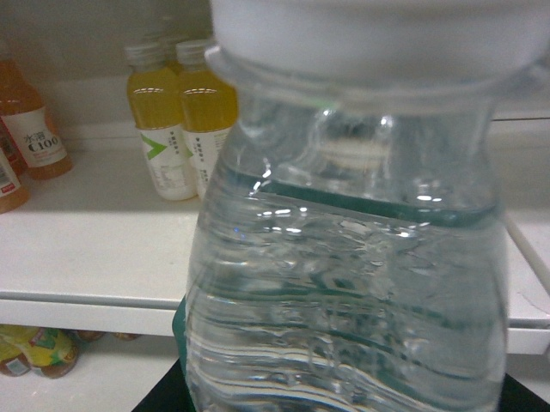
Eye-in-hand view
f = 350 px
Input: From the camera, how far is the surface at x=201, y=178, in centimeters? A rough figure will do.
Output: The surface at x=201, y=178 sits about 41 cm away.
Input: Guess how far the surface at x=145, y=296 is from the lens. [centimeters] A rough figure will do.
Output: Close to 32 cm.
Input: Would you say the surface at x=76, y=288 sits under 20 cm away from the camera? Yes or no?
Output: no
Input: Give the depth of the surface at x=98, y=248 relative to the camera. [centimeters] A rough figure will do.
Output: 39 cm, roughly.
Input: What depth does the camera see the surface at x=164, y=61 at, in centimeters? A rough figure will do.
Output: The surface at x=164, y=61 sits about 39 cm away.
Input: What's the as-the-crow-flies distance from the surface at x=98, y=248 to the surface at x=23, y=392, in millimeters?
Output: Best guess: 397 mm.
